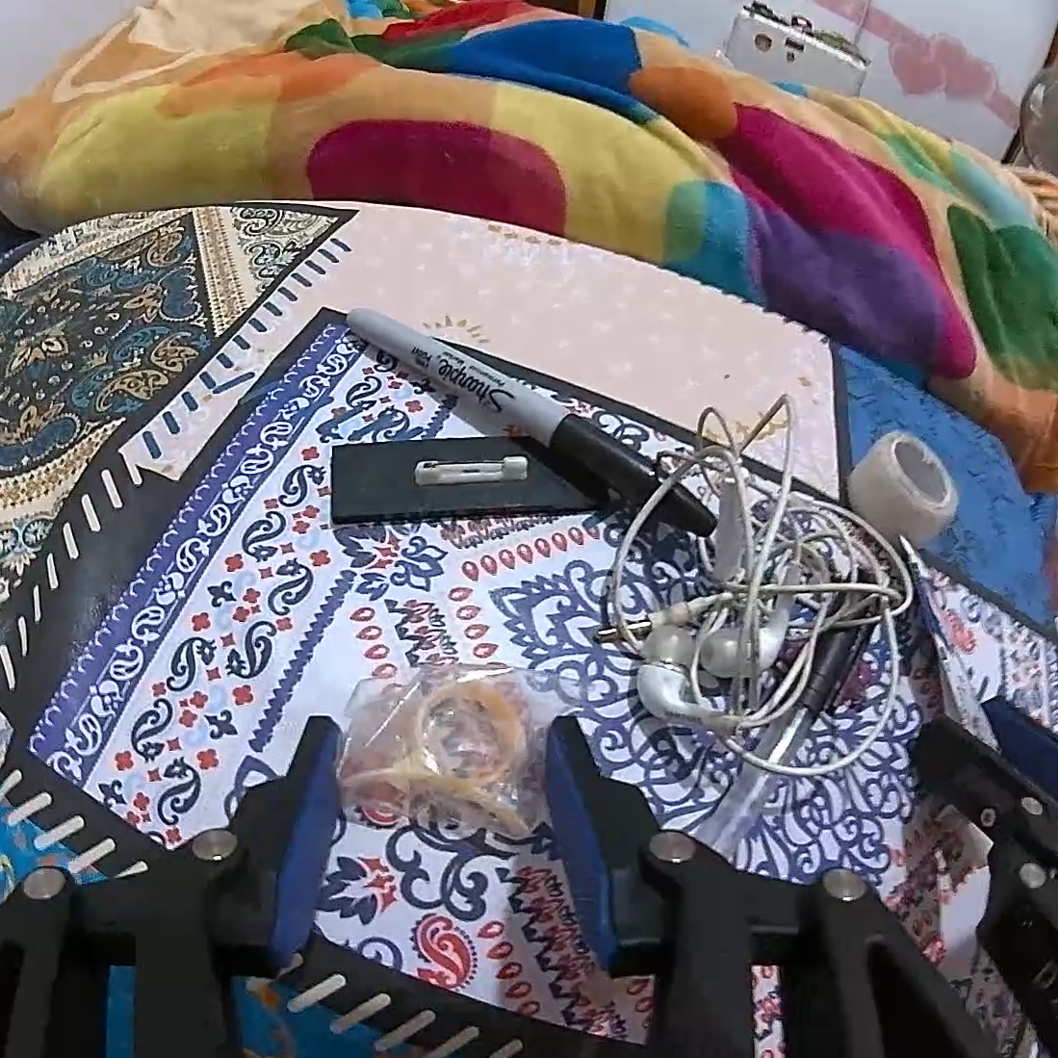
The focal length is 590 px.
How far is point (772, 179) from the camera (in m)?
0.231
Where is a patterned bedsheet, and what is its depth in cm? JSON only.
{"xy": [214, 592], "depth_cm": 14.2}
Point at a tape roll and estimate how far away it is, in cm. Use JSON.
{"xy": [902, 486], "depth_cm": 14.4}
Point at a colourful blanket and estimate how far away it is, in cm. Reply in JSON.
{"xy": [637, 159], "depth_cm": 24.2}
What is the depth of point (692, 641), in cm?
13.3
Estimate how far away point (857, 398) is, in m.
0.195
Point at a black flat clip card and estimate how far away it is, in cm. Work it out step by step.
Position in the image: (454, 481)
Edges: (331, 484), (579, 472)
Size in pixels = √((579 - 331)² + (484 - 472)²) = 248 px
Real size ≈ 6.8 cm
Distance = focal length · real size / size in pixels = 590 · 6.8 / 248 = 16.2 cm
